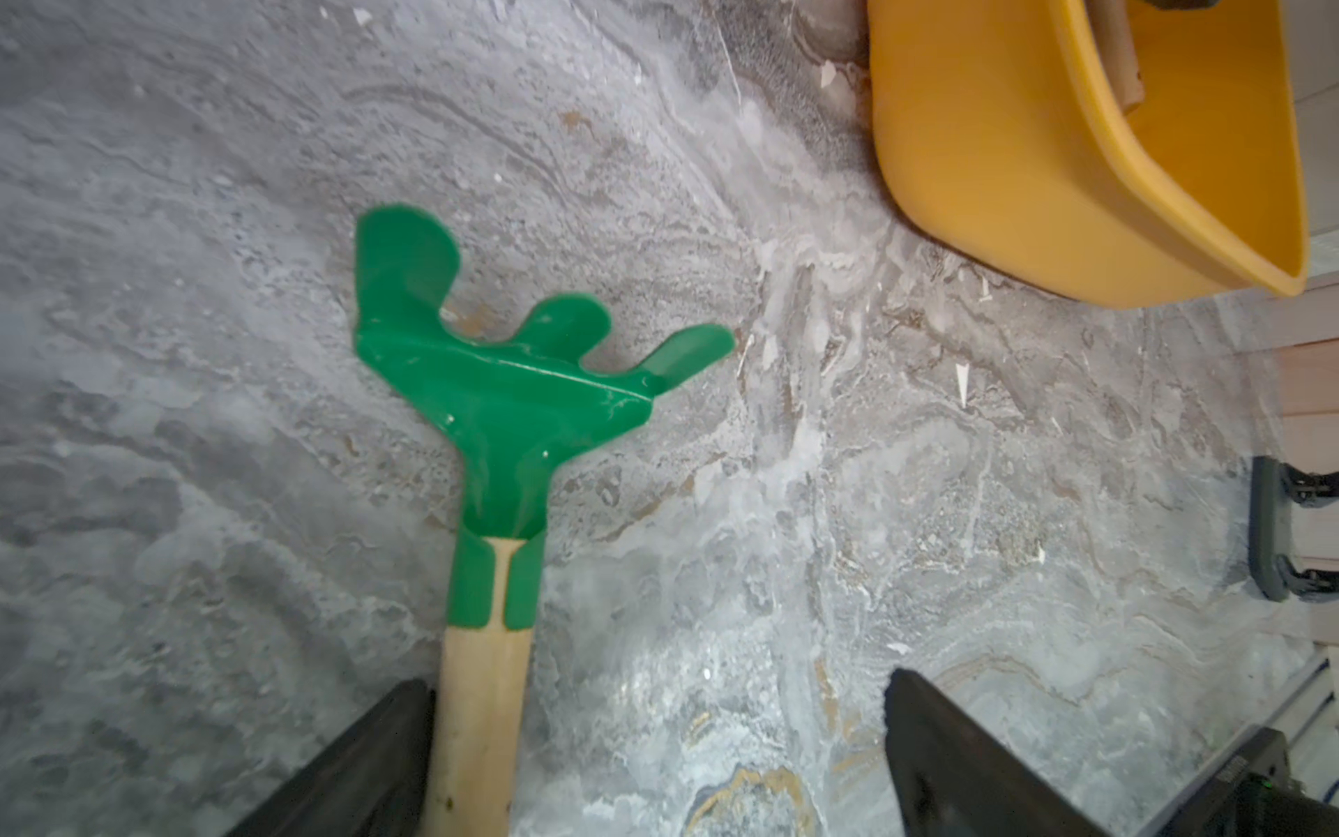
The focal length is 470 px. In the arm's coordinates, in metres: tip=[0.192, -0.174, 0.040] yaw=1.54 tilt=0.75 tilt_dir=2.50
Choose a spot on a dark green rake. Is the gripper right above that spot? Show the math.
Dark green rake: pixel (500, 390)
Spot straight below the gripper: (606, 648)
Error right in the image ≈ -0.032 m
Error up in the image ≈ 0.057 m
Image right, in the arm's axes = (cos(yaw), sin(yaw)) = (cos(1.54), sin(1.54)) = (0.031, 1.000)
Image up, in the arm's axes = (-sin(yaw), cos(yaw)) = (-1.000, 0.031)
Move = error right × image right + error up × image up = -0.032 × (0.031, 1.000) + 0.057 × (-1.000, 0.031) = (-0.058, -0.030) m
New position = tip + move = (0.192, -0.174) + (-0.058, -0.030) = (0.134, -0.204) m
Length of the move = √((-0.058)² + (-0.030)²) = 0.065 m
Lined up (within 0.02 m)? 0.065 ≥ 0.02, so no
